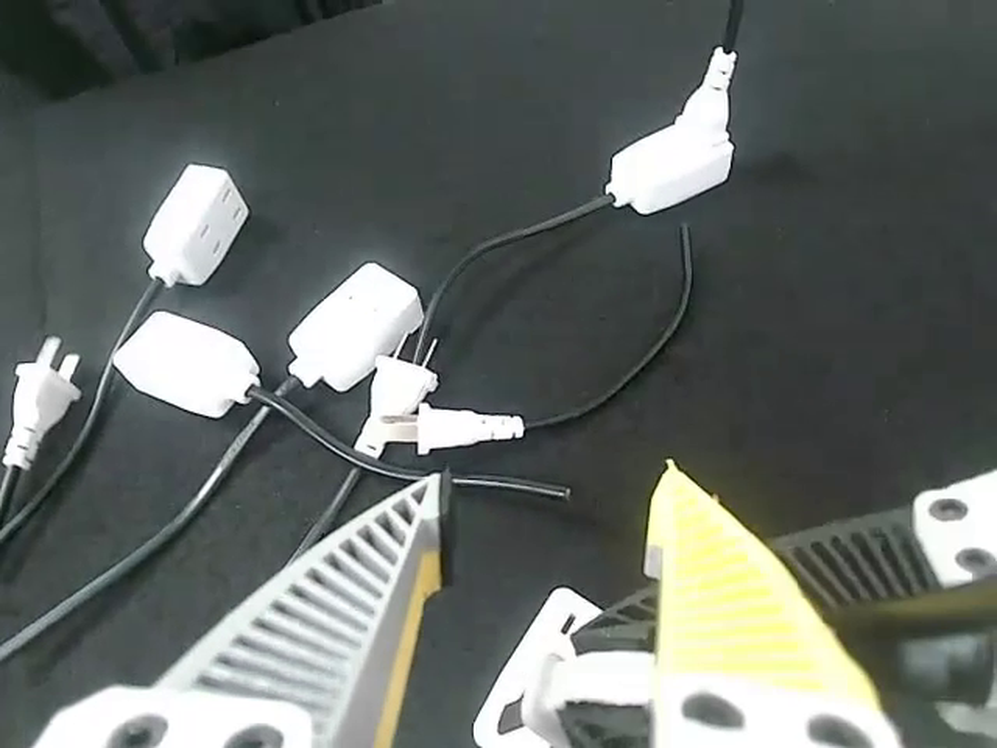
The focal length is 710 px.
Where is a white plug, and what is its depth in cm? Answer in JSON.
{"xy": [203, 214], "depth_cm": 30.9}
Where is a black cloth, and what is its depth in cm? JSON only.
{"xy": [399, 133], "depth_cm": 35.8}
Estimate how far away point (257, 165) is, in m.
0.352
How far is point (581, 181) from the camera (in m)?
0.332
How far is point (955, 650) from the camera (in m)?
0.108
